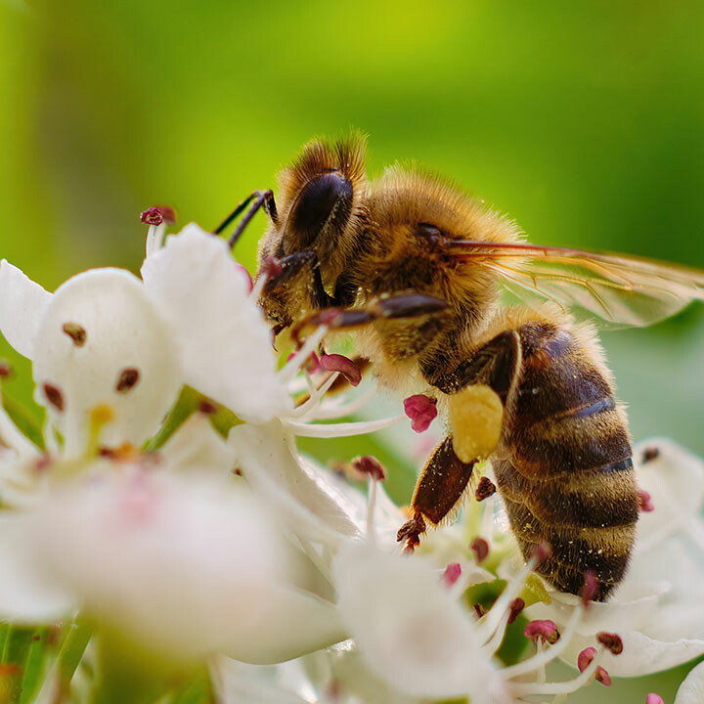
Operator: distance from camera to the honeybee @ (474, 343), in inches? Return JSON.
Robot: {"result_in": 2.0}
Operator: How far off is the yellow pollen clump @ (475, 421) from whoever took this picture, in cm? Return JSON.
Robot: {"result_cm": 4.8}
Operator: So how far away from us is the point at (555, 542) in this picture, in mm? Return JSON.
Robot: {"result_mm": 49}
